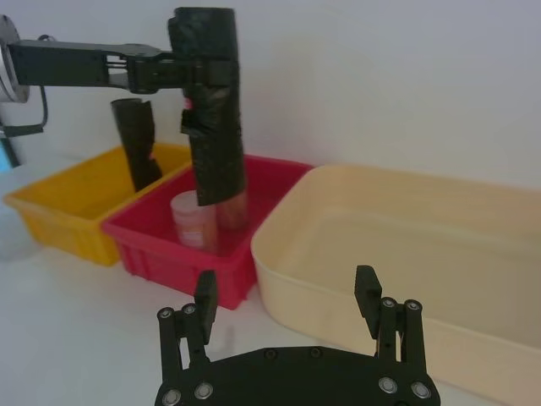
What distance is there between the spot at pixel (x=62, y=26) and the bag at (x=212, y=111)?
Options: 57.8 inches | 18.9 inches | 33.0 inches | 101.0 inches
18.9 inches
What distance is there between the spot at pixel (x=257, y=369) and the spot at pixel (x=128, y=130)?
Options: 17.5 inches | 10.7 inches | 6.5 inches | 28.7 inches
17.5 inches
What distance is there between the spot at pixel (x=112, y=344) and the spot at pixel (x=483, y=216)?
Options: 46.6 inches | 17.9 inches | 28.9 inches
17.9 inches
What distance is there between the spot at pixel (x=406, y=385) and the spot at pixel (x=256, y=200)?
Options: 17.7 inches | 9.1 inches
17.7 inches
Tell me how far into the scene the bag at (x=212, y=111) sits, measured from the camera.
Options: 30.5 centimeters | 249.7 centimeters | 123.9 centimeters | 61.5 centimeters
30.5 centimeters
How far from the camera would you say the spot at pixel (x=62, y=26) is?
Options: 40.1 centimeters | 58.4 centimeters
58.4 centimeters
